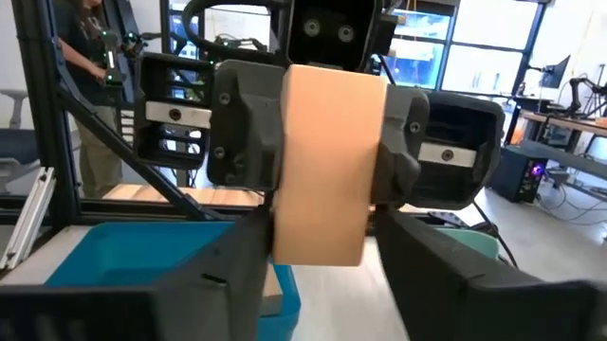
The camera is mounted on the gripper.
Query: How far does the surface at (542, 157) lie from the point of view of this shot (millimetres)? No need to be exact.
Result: 2858 mm
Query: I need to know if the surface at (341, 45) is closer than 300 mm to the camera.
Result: yes
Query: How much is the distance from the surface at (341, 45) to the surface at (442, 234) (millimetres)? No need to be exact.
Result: 125 mm
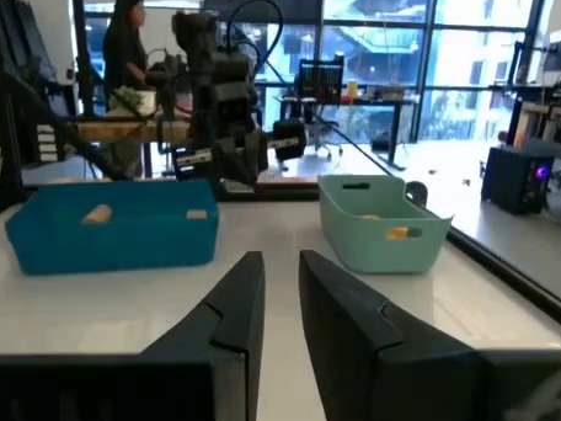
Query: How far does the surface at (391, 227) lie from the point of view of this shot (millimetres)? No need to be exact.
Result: 474 mm
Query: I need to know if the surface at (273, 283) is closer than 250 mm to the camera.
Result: no
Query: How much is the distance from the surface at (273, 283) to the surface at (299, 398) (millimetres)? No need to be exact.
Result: 174 mm
